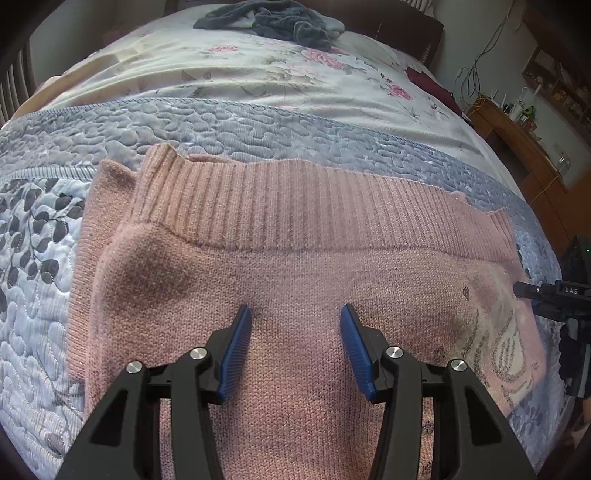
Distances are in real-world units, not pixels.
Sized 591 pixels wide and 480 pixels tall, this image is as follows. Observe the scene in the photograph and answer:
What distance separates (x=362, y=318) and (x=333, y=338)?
2.1cm

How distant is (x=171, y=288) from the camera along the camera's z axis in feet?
0.337

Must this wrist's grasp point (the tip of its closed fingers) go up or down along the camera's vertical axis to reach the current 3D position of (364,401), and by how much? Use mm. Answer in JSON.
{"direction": "down", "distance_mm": 48}

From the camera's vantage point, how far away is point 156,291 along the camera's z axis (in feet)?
0.320

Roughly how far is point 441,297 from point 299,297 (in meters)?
0.103

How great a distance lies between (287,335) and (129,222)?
0.109 meters

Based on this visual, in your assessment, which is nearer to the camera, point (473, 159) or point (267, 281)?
point (267, 281)

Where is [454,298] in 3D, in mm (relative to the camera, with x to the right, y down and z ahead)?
(120, 35, 138)

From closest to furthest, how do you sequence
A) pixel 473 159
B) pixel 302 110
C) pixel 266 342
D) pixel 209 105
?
pixel 266 342, pixel 209 105, pixel 302 110, pixel 473 159

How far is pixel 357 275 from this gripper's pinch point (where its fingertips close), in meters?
0.043

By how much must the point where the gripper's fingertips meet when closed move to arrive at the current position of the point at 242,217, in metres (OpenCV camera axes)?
(-0.032, -0.056, 0.007)

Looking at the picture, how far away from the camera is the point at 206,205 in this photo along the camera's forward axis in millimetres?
135

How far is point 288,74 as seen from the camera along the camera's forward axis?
0.366 metres

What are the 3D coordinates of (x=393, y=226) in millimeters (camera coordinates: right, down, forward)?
(72, -18, 155)

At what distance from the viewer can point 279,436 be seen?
8.3cm

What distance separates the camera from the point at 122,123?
177mm

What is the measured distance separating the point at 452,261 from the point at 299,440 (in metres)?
0.171

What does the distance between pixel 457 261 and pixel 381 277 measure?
3.57 inches

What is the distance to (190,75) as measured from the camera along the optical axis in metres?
0.263

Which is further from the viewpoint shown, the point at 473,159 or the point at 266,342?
the point at 473,159

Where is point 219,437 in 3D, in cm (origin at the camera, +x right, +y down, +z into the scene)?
(-3.6, 9.0, 7.7)

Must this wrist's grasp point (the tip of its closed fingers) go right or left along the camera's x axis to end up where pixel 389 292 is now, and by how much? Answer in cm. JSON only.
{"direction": "right", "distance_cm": 5.8}

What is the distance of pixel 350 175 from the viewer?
17.2 centimetres

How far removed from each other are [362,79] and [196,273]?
638 mm

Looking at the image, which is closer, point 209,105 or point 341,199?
point 341,199

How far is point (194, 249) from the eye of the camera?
119mm

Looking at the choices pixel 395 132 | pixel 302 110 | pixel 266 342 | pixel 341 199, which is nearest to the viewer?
pixel 266 342
